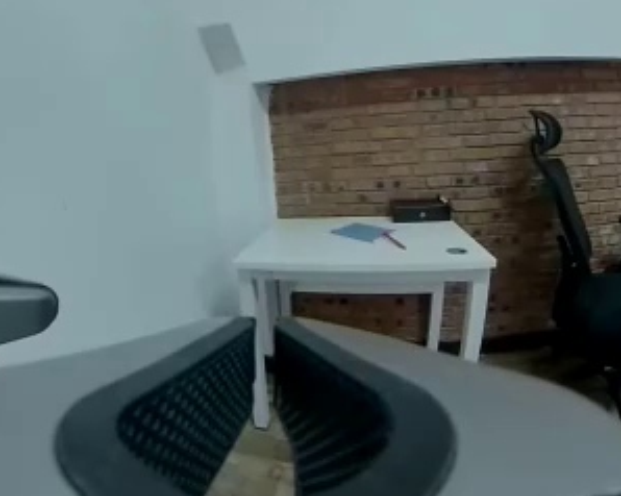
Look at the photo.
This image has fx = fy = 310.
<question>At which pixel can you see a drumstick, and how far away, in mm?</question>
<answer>Drumstick not visible.</answer>
